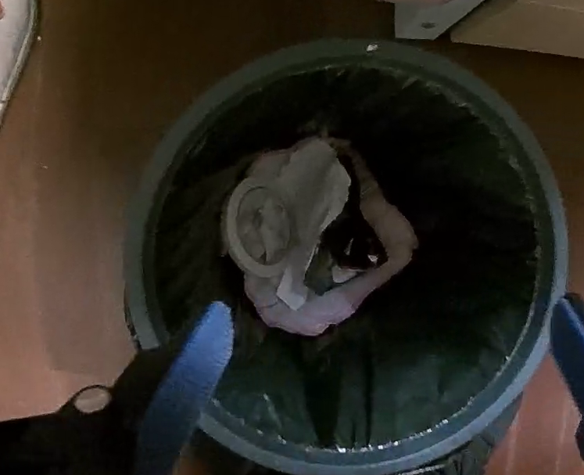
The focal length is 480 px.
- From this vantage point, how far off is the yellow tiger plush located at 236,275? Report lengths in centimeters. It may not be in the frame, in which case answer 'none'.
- none
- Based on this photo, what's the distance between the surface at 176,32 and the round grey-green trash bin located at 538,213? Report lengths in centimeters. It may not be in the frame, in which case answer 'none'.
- About 45.4 centimetres.
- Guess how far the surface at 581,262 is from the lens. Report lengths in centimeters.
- Around 59.5 centimetres.
